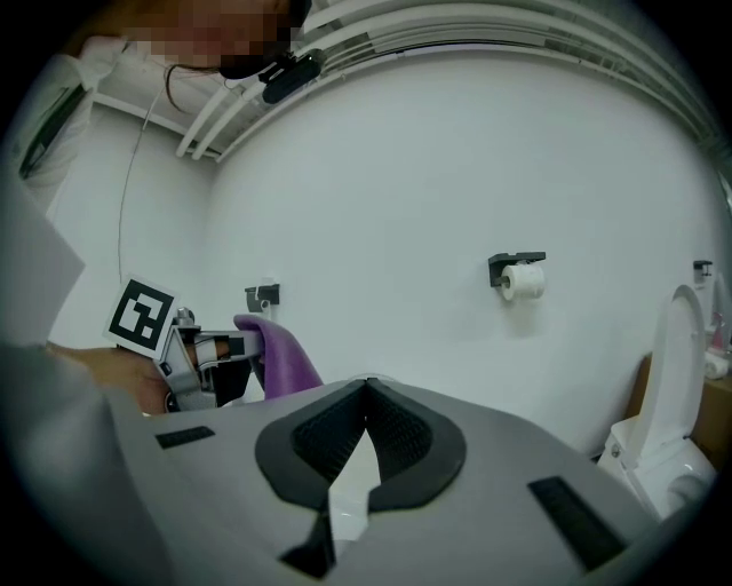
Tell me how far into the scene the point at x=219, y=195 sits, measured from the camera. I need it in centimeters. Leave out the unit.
117.0

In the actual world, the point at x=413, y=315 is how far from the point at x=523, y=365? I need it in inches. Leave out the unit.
17.5

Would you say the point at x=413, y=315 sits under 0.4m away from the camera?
no

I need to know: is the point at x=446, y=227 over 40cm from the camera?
yes

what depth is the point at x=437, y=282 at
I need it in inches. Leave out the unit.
22.6

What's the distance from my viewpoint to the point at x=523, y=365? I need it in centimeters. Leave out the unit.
46.0

